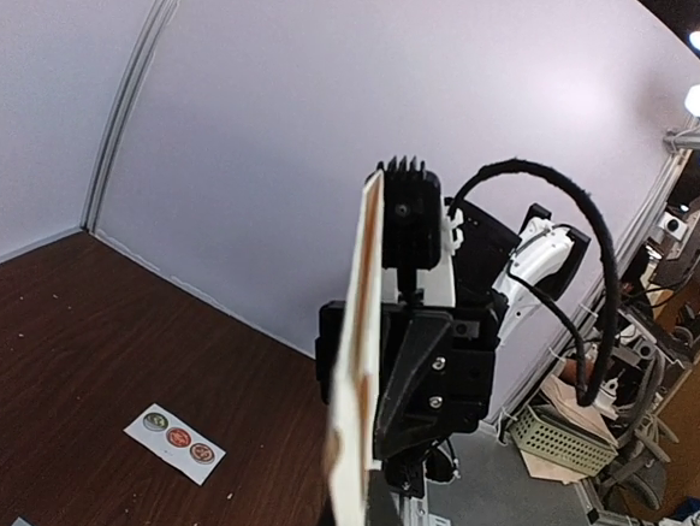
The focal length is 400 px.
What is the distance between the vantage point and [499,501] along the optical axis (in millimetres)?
587

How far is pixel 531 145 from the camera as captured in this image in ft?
2.157

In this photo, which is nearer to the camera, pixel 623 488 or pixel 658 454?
pixel 658 454

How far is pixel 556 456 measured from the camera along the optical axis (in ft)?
2.439

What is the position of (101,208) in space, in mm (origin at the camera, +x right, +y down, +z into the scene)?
(-551, -124, 782)

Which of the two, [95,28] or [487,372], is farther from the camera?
[95,28]

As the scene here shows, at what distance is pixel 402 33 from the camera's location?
633 millimetres

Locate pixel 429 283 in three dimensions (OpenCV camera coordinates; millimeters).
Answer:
(43, 11, 214)

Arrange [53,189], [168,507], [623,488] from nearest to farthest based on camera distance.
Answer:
[168,507]
[53,189]
[623,488]

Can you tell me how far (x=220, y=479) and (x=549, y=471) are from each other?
68.3 centimetres

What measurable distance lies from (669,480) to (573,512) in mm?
2105

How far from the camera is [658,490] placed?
1.431 m

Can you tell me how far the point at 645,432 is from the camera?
5.007 ft

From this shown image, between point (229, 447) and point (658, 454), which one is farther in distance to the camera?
point (658, 454)

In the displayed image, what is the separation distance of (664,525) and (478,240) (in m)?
0.979

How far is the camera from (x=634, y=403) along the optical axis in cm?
160.2

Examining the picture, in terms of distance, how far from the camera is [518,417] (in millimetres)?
796

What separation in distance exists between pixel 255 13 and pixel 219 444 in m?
0.719

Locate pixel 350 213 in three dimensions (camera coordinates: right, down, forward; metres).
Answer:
(0.001, -0.089, 0.726)

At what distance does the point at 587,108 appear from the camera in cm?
62.4

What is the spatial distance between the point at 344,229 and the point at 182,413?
0.421 m

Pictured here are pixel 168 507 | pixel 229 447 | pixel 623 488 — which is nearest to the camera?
pixel 168 507

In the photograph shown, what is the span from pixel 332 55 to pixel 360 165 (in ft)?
0.677
